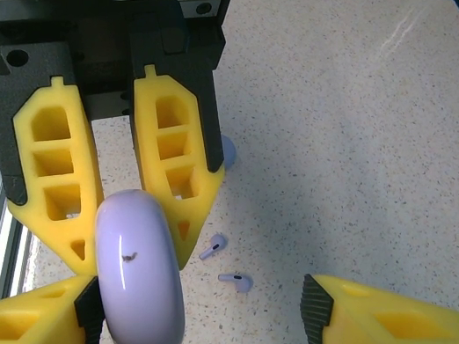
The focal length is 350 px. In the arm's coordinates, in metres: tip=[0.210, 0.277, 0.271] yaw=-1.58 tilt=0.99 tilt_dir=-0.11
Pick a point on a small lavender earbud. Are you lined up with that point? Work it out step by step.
Small lavender earbud: pixel (219, 242)
Spot straight below the gripper: (160, 342)
Gap right in the image ≈ 0.055 m
Gap up in the image ≈ 0.094 m
Image right, in the arm's axes = (cos(yaw), sin(yaw)) = (cos(-1.58), sin(-1.58)) = (-0.009, -1.000)
Image up, in the arm's axes = (-sin(yaw), cos(yaw)) = (1.000, -0.009)
Move = gap right * image right + gap up * image up = 0.055 * (-0.009, -1.000) + 0.094 * (1.000, -0.009) = (0.094, -0.056) m
New position = tip + move = (0.210, 0.277) + (0.094, -0.056) = (0.304, 0.221) m
Distance to move = sqrt(0.094^2 + (-0.056)^2) = 0.109 m
Lined up (within 0.02 m)? 0.109 >= 0.02, so no
